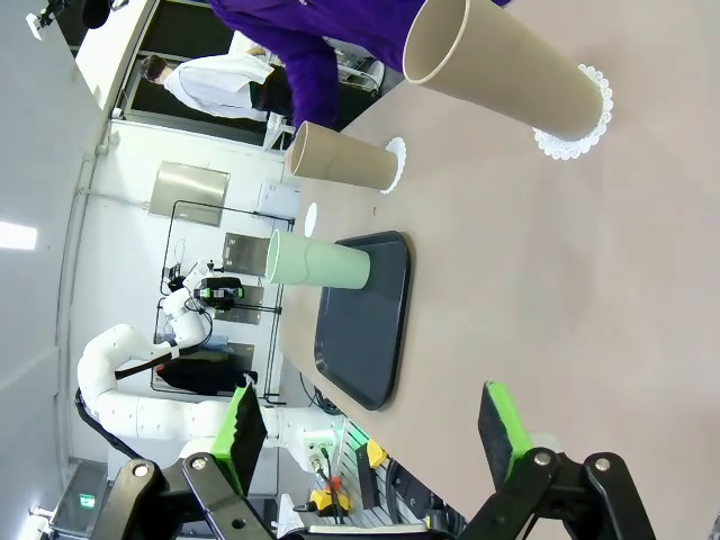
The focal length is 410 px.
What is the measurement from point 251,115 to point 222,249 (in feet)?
6.500

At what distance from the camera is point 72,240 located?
3479mm

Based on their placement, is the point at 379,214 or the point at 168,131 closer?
the point at 379,214

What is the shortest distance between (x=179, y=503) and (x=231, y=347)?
14.427 ft

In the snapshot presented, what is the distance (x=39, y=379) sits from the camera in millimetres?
2865

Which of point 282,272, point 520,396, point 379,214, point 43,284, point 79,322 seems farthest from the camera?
point 79,322

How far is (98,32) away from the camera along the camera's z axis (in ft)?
10.811

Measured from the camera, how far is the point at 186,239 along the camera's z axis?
411.0cm

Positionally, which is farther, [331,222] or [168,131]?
[168,131]

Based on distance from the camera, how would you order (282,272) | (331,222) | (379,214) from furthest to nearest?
1. (331,222)
2. (379,214)
3. (282,272)

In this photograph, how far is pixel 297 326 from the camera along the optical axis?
1029 mm

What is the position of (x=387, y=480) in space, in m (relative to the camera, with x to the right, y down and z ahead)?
(0.042, 0.408, 0.761)

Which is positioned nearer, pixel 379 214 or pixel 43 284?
pixel 379 214

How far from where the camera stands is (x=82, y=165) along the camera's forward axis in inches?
134.16

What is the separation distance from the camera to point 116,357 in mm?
974

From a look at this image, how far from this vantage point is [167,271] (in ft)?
13.197

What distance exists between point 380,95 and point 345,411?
9.337 feet

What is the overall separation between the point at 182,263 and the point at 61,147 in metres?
1.814

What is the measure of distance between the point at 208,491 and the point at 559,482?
0.279ft

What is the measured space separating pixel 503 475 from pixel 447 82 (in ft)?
0.788

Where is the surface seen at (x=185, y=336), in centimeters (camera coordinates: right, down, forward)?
(-56.1, 17.5, 116.7)

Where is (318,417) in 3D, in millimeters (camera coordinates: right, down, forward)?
(-128, 369, 1046)

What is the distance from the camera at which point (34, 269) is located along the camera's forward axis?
8.775 ft
